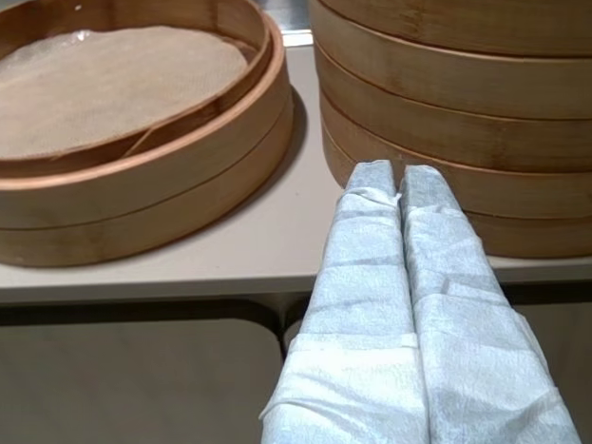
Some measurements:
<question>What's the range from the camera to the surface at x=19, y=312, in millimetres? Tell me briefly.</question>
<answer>The surface at x=19, y=312 appears at a camera distance of 415 millimetres.</answer>
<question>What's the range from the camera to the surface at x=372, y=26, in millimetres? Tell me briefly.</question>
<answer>The surface at x=372, y=26 appears at a camera distance of 309 millimetres.</answer>
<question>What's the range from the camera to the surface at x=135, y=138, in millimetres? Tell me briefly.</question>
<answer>The surface at x=135, y=138 appears at a camera distance of 363 millimetres.</answer>
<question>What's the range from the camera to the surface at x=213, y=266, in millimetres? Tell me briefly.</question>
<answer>The surface at x=213, y=266 appears at a camera distance of 387 millimetres.</answer>
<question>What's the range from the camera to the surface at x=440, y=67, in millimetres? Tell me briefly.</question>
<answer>The surface at x=440, y=67 appears at a camera distance of 297 millimetres.</answer>
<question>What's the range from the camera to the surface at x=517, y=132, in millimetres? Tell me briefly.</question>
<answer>The surface at x=517, y=132 appears at a camera distance of 303 millimetres.</answer>
